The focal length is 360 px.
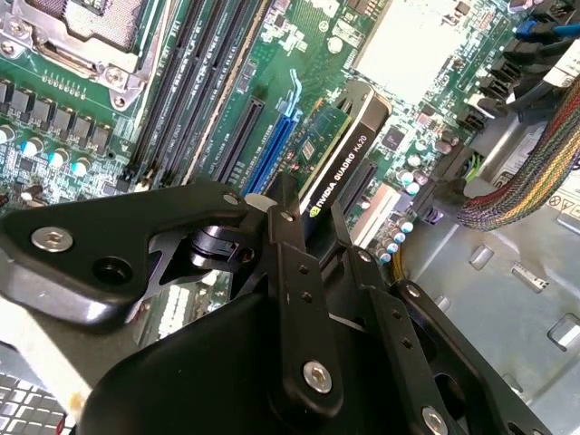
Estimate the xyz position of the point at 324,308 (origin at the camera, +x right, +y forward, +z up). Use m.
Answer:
(0.008, 0.082, -0.021)

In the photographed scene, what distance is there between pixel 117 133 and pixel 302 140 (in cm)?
11.5

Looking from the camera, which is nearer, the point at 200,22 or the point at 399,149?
the point at 200,22

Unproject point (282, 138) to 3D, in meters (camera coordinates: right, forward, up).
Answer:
(-0.004, 0.210, 0.046)

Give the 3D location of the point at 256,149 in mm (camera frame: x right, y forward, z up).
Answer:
(-19, 217, 41)

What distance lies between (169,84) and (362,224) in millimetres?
145

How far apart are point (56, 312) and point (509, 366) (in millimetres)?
184

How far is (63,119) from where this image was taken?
0.191 meters

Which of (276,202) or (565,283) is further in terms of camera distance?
(565,283)

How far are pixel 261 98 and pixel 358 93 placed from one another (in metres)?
0.083

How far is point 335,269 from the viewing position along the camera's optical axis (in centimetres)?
12.4

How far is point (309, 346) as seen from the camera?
0.226ft

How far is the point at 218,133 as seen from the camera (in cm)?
21.1

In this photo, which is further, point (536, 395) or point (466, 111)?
point (466, 111)

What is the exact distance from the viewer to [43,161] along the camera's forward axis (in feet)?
0.675

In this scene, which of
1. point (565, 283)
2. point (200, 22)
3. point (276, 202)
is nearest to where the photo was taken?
point (276, 202)

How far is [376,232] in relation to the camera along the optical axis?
252 millimetres

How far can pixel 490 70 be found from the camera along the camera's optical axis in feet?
0.703

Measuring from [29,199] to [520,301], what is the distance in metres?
0.275

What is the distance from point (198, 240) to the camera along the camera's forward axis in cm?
10.3

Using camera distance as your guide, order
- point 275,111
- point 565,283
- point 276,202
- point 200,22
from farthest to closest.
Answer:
point 275,111, point 200,22, point 565,283, point 276,202

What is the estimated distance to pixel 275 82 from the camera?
20.3 cm
